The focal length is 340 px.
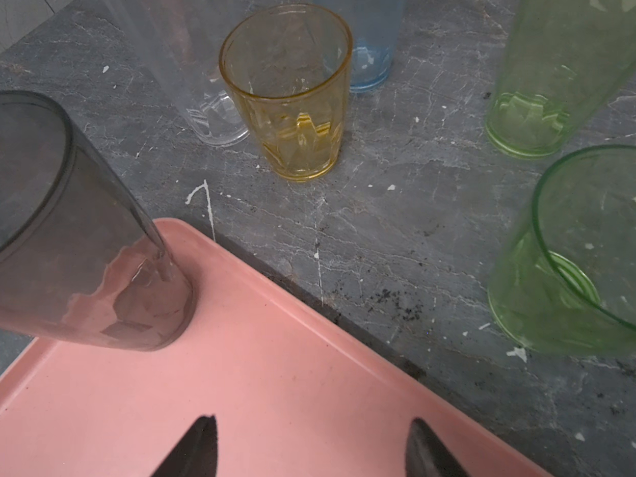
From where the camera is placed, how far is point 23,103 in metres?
0.135

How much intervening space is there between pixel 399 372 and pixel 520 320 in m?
0.070

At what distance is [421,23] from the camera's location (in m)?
0.347

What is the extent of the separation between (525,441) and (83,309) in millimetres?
231

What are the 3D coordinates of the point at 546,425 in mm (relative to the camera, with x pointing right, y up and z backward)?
(126, -97, -194)

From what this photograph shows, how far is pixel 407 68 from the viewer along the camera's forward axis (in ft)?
1.058

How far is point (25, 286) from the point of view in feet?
0.369

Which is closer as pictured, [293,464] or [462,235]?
[293,464]

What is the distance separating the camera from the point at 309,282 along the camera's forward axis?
0.789ft

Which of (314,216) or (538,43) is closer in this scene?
(538,43)

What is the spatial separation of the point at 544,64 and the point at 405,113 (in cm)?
11.0

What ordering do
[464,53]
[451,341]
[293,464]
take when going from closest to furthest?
[293,464] < [451,341] < [464,53]

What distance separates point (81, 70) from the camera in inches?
14.53

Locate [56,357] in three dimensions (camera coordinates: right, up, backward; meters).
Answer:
(-0.179, -0.076, -0.230)

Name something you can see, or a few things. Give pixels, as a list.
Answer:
- smoky grey glass (1, 227)

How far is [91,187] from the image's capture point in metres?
0.122

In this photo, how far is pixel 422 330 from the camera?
0.723ft

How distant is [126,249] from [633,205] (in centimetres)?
24.2
